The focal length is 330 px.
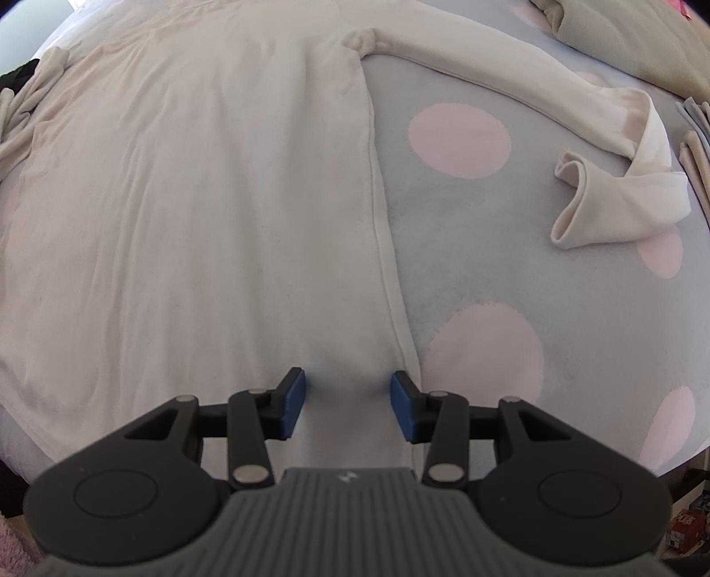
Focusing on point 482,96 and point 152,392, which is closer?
point 152,392

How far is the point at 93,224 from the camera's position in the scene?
209 millimetres

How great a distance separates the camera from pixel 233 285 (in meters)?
0.19

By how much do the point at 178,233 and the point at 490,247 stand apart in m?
0.20

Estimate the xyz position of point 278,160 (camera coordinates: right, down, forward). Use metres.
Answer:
(-0.046, -0.093, 0.206)

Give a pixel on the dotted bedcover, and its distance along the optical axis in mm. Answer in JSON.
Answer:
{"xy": [466, 249], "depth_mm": 182}

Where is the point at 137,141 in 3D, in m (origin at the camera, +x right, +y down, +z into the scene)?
(-0.184, -0.139, 0.226)

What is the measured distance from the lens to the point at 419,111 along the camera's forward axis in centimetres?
20.9

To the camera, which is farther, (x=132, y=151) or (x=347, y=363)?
(x=132, y=151)

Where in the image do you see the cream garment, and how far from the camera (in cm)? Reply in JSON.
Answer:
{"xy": [187, 213], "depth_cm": 20.2}

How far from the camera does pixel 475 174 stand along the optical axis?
0.635ft

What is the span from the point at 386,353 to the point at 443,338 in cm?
3.1

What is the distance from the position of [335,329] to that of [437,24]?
31.7 centimetres

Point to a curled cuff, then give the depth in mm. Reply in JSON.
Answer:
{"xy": [617, 209], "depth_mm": 159}

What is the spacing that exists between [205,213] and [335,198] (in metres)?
0.09

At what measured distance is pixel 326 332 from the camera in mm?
177

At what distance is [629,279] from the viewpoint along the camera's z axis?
16.8cm

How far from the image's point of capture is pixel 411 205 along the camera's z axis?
19.1cm

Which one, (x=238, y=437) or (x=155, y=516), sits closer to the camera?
(x=155, y=516)

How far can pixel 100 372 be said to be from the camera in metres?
0.18
